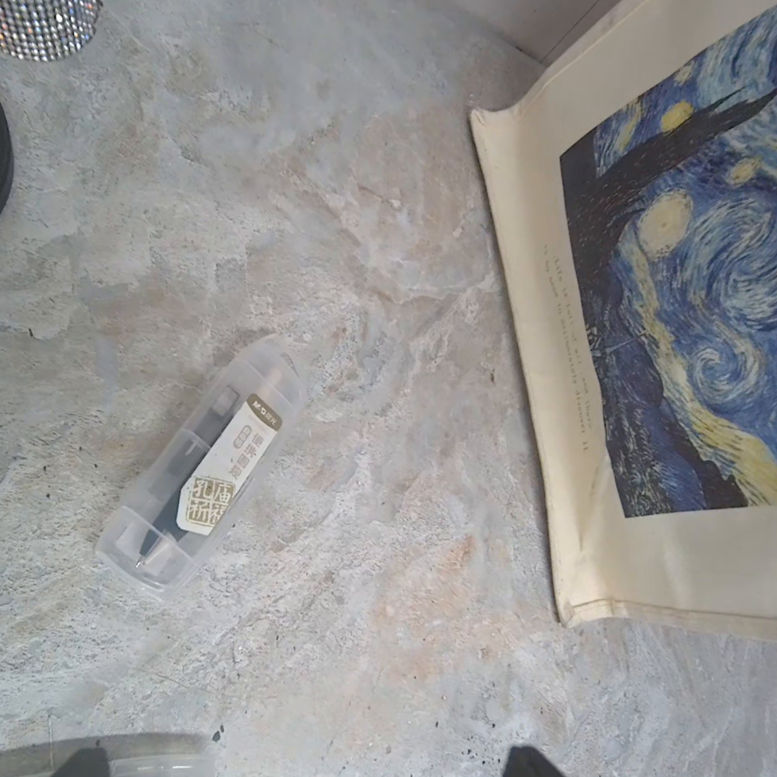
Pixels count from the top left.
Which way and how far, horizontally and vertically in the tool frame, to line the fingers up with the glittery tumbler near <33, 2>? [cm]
It's 7.7 cm left and 12.8 cm up.

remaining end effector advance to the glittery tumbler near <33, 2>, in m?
About 0.123 m along the axis.

